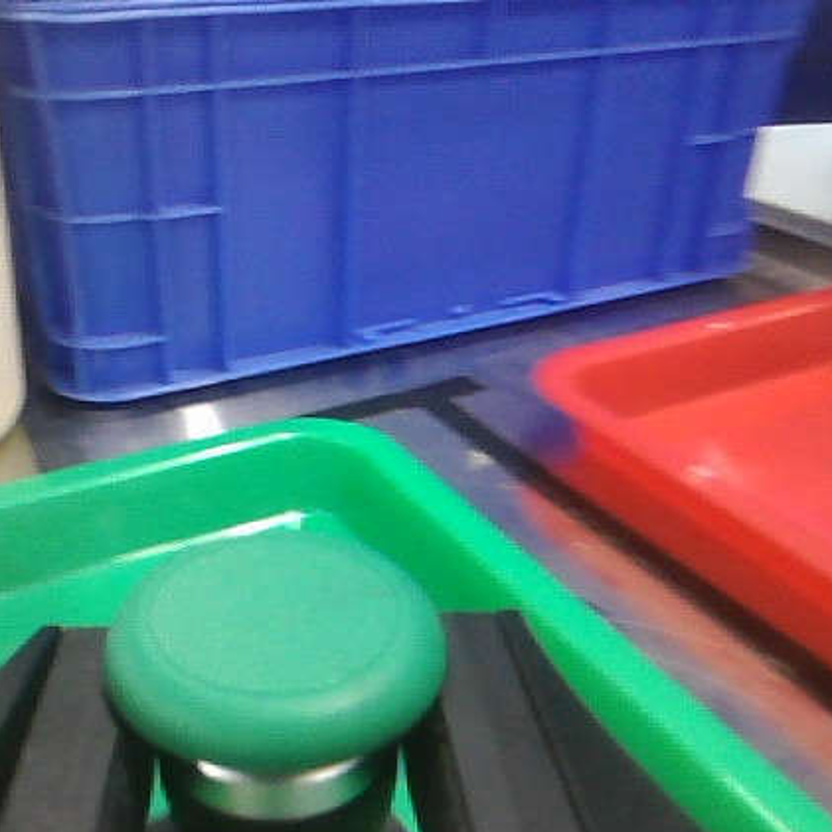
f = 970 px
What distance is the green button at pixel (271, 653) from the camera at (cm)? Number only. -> 10.3
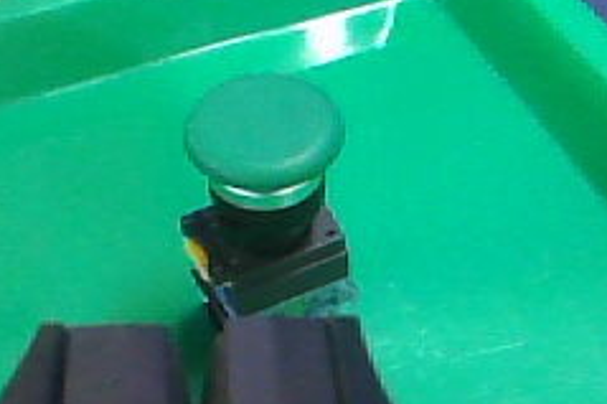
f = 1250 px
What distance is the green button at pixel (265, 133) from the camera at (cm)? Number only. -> 29.6
